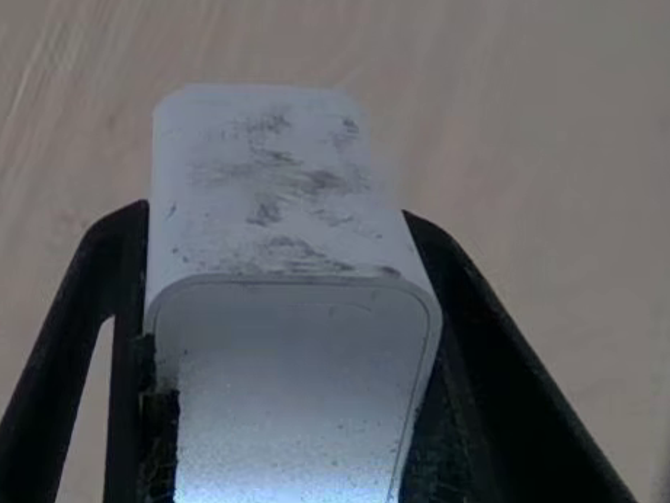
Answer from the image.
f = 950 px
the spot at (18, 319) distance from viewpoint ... 28 centimeters
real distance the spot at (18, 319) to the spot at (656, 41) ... 20 centimeters
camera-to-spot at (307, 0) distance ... 26 centimeters
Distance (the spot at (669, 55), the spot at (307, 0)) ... 10 centimeters
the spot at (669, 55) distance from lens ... 28 centimeters
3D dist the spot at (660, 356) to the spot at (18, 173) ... 17 centimeters
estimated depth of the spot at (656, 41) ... 28 centimeters
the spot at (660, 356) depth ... 25 centimeters
